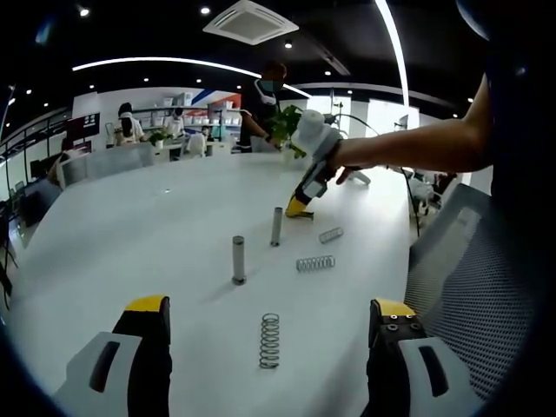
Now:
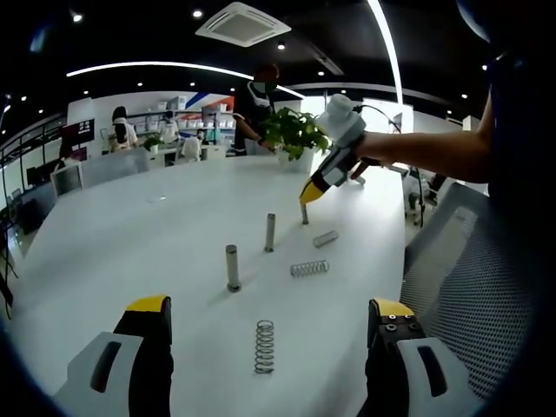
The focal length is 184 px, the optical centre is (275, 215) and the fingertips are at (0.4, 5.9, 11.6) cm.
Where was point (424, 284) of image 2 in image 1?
[428, 284]
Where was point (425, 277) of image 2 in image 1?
[429, 277]
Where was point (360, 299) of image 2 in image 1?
[362, 298]
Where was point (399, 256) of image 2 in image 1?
[403, 256]
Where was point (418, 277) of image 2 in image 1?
[422, 277]
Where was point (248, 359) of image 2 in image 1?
[253, 353]
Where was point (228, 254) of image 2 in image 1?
[235, 246]
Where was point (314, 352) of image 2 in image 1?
[318, 347]
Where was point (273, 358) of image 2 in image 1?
[278, 352]
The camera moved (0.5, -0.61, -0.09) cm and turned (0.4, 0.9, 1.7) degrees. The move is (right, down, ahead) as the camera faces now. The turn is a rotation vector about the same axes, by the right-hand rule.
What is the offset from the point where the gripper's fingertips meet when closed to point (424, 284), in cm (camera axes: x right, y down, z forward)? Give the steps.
Same point in image 1: (428, 284)
Lens distortion: too large to triangulate
Estimated depth ≈ 18.0 cm
Right of the camera ≈ 20.8 cm
Down from the camera ≈ 9.6 cm
From the fingertips = (right, down, depth) − fingertips = (20.8, 9.6, 18.0) − (0.4, 5.9, 11.6) = (20.4, 3.7, 6.4) cm
Between the fingers? no
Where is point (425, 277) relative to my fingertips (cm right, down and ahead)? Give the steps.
Same point in image 1: (429, 277)
Lens distortion: too large to triangulate
Estimated depth ≈ 18.9 cm
Right of the camera ≈ 21.7 cm
Down from the camera ≈ 9.0 cm
From the fingertips = (right, down, depth) − fingertips = (21.7, 9.0, 18.9) − (0.4, 5.9, 11.6) = (21.3, 3.1, 7.3) cm
Between the fingers? no
